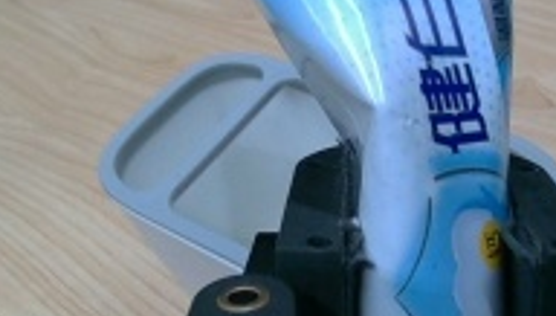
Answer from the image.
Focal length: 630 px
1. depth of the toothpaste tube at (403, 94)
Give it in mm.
80 millimetres
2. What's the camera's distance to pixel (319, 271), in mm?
76 millimetres
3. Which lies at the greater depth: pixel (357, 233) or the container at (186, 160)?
the container at (186, 160)
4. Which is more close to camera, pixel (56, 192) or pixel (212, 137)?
pixel (212, 137)
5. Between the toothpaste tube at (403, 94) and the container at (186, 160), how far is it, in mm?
144 millimetres
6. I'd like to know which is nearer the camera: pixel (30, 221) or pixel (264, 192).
pixel (264, 192)
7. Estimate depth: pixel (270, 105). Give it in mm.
231 millimetres
